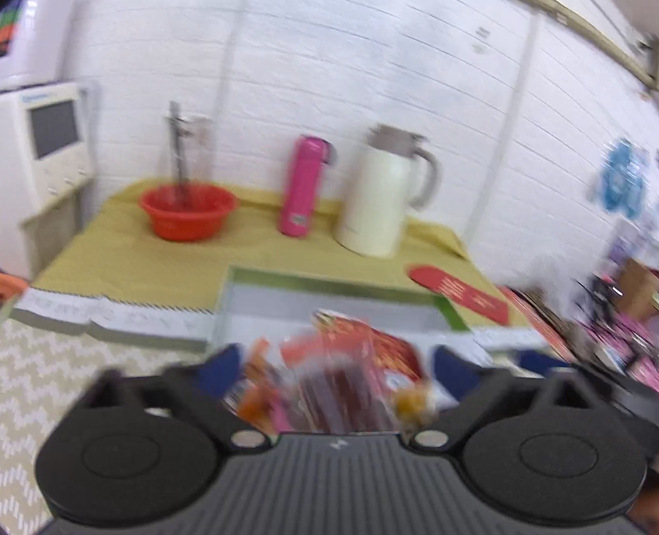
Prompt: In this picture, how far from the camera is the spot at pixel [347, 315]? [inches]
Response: Looks like 15.6in.

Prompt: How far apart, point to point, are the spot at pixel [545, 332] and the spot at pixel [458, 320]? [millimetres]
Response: I'd say 508mm.

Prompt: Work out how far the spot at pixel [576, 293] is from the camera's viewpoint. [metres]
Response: The depth is 0.815m.

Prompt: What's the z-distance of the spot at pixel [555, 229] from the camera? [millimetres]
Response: It's roughly 852mm from the lens.

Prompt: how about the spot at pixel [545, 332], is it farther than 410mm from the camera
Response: Yes.

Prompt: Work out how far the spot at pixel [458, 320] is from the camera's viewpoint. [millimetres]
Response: It's roughly 365mm from the lens.

